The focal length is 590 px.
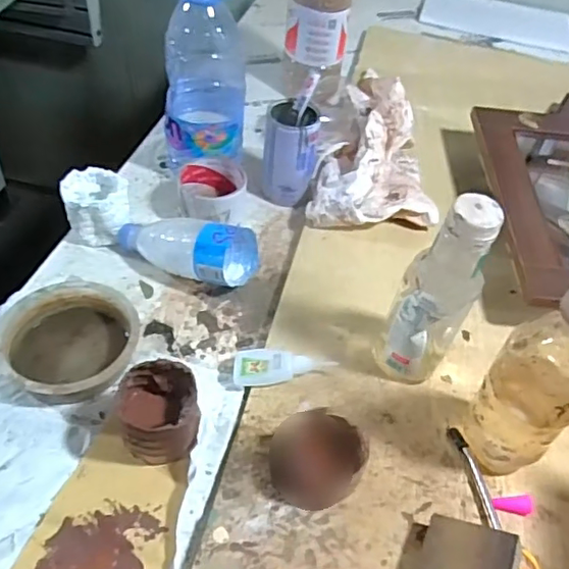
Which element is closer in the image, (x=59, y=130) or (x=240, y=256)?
(x=240, y=256)

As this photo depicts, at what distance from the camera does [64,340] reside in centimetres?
62.2

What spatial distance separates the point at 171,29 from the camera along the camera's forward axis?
2.136 feet

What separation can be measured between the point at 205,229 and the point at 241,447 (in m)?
0.228

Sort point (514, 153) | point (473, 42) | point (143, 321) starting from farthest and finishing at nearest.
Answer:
point (473, 42), point (514, 153), point (143, 321)

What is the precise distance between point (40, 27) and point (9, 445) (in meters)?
1.205

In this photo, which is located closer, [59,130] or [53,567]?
[53,567]

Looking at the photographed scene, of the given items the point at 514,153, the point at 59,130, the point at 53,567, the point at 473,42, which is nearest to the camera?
the point at 53,567

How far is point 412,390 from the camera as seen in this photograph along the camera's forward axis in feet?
1.906

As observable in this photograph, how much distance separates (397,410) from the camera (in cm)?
56.5

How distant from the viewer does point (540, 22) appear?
3.882ft

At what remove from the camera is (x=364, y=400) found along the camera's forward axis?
0.562 metres

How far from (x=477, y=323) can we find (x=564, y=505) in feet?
0.653

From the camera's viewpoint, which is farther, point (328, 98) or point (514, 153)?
point (328, 98)

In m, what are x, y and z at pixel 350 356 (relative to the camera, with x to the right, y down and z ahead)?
(0.066, 0.072, 0.597)

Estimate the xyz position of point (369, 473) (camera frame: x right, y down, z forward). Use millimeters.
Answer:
(74, 164, 514)

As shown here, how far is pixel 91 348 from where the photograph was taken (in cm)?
59.5

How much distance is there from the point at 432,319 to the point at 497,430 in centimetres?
10.5

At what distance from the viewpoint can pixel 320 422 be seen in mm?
498

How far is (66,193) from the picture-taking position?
2.210 ft

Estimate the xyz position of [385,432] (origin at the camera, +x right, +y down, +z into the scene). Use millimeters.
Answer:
(93, 136, 543)

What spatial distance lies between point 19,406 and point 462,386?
0.421m

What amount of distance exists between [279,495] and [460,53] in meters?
0.911
